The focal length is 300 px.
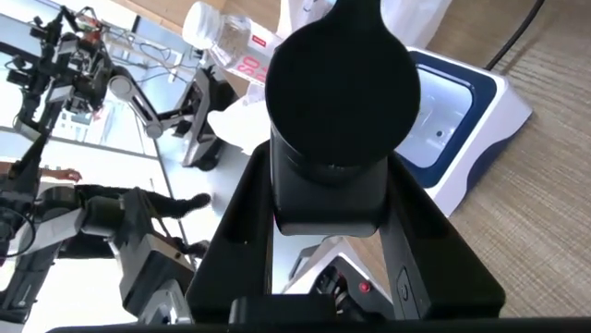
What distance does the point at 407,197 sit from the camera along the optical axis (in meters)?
0.096

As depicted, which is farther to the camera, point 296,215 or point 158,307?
point 158,307

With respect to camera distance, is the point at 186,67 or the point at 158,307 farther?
the point at 186,67

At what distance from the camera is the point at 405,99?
65 millimetres

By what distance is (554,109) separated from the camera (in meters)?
0.229

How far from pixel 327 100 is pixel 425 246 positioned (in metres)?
0.046

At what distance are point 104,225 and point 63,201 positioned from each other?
0.312 ft

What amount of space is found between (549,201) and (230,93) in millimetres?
1982

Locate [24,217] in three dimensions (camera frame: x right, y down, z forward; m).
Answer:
(-0.515, 0.099, 0.561)

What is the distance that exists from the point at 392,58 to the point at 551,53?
257 millimetres

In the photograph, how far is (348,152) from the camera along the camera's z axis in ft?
0.218

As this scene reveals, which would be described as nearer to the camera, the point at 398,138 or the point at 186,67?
the point at 398,138

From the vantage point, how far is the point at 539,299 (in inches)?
8.49

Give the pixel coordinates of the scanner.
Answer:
(466,105)

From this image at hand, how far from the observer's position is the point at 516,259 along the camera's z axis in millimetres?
229

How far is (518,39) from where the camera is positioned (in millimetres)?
256

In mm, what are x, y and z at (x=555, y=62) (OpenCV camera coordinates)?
(203, -81, 235)

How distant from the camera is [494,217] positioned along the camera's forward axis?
9.64 inches
